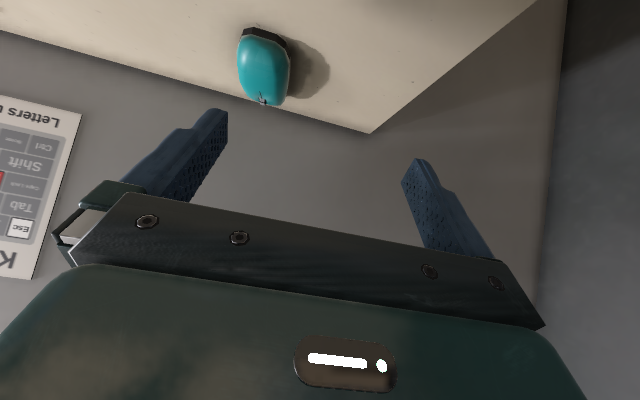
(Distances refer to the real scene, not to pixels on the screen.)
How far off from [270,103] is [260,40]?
0.099 meters

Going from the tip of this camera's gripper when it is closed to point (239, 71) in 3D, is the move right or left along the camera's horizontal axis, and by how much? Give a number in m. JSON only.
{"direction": "left", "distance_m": 0.089}

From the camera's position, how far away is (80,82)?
36.6cm

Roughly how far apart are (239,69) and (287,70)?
0.169ft

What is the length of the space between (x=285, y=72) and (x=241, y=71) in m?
0.047

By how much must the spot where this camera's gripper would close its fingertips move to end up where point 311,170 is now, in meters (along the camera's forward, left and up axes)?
(0.280, 0.016, 0.021)

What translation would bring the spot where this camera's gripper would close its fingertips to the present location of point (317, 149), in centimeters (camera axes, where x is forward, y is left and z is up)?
(28.4, 0.6, 5.8)

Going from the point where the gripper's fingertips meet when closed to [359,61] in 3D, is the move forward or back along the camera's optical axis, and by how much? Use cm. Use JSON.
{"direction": "forward", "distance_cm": 11.8}

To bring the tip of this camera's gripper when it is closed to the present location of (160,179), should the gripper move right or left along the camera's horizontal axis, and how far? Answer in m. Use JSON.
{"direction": "left", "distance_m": 0.056}

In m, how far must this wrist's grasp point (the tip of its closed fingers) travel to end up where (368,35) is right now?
0.153

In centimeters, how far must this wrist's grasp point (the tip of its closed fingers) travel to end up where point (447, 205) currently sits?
7.5

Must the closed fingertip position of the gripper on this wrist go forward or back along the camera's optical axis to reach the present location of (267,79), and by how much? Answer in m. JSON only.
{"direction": "forward", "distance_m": 0.120}

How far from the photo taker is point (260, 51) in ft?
0.812

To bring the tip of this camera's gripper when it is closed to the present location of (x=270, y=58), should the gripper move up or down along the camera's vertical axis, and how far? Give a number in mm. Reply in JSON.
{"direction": "up", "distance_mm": 113}

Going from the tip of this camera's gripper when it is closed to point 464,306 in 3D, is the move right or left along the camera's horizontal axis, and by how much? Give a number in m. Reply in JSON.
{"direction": "right", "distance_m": 0.034}

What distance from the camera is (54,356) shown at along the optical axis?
36mm

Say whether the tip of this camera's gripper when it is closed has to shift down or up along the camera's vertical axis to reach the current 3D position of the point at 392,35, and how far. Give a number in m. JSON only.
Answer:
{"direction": "up", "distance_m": 0.119}

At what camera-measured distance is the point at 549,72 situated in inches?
21.85

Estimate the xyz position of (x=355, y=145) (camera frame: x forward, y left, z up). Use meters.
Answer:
(0.449, -0.064, 0.099)

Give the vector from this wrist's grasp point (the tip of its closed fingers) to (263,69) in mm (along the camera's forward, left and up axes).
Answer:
(110, 61, 106)
